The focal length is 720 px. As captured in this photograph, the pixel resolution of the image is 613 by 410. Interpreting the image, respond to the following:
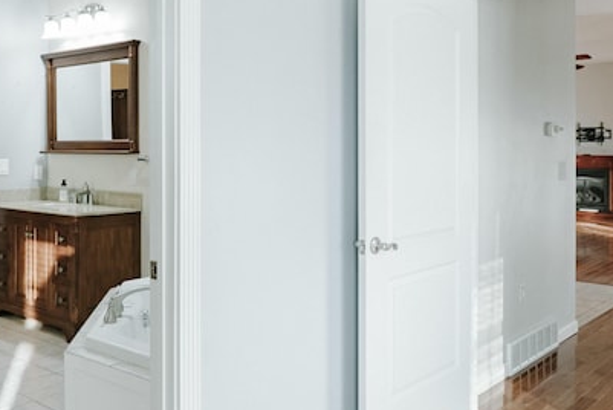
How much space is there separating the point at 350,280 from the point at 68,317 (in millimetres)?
2694

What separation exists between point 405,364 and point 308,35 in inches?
54.7

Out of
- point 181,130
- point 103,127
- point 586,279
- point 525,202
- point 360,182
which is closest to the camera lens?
point 181,130

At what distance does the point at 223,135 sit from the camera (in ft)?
7.63

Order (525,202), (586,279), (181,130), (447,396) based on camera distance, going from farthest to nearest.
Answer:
(586,279) > (525,202) > (447,396) > (181,130)

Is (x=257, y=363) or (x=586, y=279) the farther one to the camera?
(x=586, y=279)

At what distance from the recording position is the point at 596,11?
22.8ft

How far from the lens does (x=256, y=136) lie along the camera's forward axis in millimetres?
2457

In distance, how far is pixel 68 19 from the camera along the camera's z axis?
546cm

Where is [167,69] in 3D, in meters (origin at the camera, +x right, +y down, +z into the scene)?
(-0.42, -0.41, 2.14)

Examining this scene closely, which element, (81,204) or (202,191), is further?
(81,204)

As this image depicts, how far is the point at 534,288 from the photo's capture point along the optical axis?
4.59 metres

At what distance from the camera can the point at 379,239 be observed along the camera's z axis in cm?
281

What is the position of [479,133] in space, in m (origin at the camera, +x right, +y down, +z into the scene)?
(0.93, -0.39, 3.93)

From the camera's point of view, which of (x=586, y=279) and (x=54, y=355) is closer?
(x=54, y=355)

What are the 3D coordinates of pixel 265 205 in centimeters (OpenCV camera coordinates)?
(-14, 0, 251)

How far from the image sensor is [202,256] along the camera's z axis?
7.44ft

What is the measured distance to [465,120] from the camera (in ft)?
11.0

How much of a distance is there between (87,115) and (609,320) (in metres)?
4.25

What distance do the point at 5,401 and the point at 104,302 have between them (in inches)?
43.1

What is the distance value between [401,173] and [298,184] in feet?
1.59

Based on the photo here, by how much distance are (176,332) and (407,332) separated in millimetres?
1164

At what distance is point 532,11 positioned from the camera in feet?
14.8
